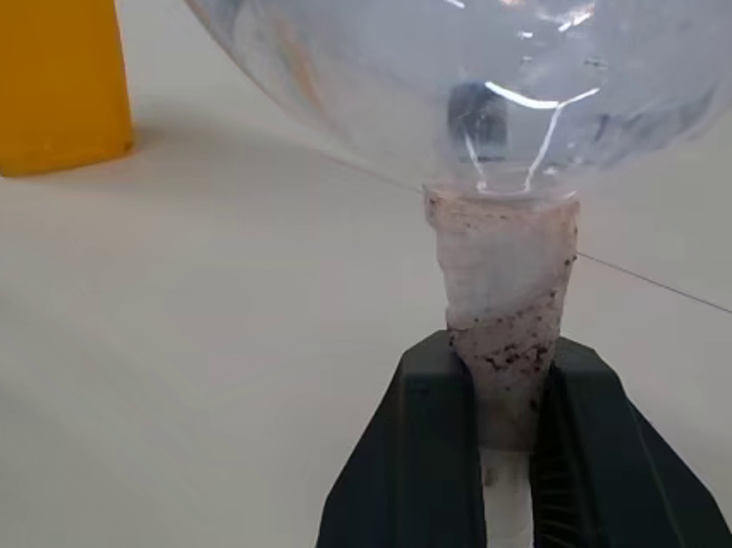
How far from the camera would you say the point at 35,370 is? Reply in plain English.
The point at 35,370 has a depth from the camera of 7 inches.
What's the z-distance of the bottle at 26,28 from the camera? Reply in plain English.
The bottle at 26,28 is at a depth of 10 inches.
Let me know whether the point at 66,418 is farther from the camera than 3 inches. True or false?
true
